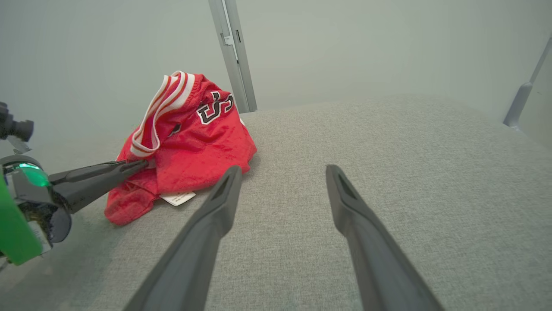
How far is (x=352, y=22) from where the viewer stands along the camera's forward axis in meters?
0.622

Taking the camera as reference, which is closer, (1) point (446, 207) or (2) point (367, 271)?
(2) point (367, 271)

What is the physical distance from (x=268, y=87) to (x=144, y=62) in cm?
41.5

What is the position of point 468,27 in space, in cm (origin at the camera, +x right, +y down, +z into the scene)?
(58.3, -38.7, 61.2)

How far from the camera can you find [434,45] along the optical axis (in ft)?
2.117

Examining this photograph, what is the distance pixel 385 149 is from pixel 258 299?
23.0cm

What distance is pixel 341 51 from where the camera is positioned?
66.8 centimetres

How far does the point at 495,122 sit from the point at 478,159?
14.7 centimetres

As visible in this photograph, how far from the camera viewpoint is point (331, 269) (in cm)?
17.2

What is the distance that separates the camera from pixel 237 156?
0.841 feet

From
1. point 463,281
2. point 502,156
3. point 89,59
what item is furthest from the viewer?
point 89,59

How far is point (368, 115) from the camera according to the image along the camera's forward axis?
0.369 m

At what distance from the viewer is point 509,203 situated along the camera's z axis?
0.196m

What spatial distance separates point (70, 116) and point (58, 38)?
0.295 meters

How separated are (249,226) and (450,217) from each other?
18.9cm

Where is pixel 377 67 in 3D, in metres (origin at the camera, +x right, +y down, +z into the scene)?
(0.334, -0.289, 0.691)

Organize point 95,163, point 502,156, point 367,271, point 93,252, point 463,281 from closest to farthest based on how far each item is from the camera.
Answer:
point 367,271, point 463,281, point 93,252, point 502,156, point 95,163

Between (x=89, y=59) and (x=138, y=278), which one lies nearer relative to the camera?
(x=138, y=278)

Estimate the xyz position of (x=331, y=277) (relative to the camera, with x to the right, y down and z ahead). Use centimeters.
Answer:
(4.4, 9.7, 16.8)

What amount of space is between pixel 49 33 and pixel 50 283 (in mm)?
850

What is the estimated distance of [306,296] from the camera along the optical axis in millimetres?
161

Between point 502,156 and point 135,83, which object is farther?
point 135,83

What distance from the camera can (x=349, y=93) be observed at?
29.32 inches
